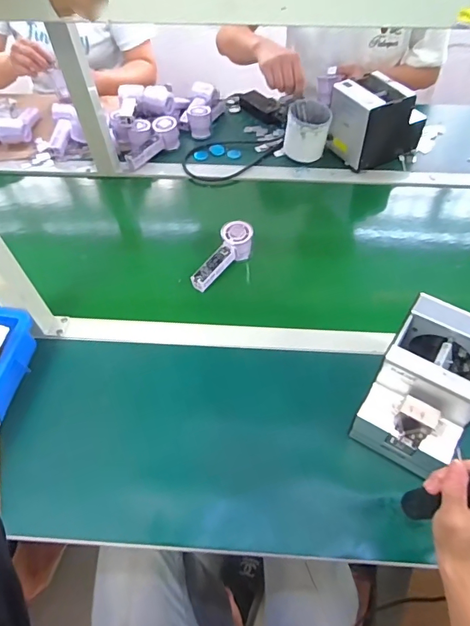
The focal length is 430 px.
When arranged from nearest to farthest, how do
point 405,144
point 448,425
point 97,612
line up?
point 448,425 → point 97,612 → point 405,144

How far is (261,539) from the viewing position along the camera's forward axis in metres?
0.561

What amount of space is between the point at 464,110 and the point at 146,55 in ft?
3.412

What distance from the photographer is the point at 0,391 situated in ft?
2.108

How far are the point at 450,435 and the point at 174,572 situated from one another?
499 mm

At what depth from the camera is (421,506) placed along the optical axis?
47.1 cm

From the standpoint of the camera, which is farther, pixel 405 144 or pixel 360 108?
pixel 405 144

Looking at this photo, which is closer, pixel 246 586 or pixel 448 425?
pixel 448 425

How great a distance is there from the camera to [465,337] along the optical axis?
0.533 m

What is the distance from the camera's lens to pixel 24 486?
63.2 cm

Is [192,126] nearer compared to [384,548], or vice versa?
[384,548]

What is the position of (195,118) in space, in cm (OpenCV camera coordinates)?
(-9.5, -48.0, 109.2)

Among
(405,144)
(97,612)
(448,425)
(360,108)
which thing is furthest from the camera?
(405,144)

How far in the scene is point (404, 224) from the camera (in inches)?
91.02

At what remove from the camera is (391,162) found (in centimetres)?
102.7

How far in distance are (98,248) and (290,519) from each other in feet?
2.710

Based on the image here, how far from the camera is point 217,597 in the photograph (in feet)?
2.777

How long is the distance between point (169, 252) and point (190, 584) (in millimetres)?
814

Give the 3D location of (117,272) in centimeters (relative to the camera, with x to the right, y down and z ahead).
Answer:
(-31.1, -10.6, 117.5)

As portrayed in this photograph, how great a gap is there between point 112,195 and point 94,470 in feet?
2.190

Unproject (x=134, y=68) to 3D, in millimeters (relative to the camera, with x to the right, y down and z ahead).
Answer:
(-314, -771, 1413)

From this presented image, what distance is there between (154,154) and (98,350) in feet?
1.767

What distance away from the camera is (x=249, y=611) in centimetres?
105.4
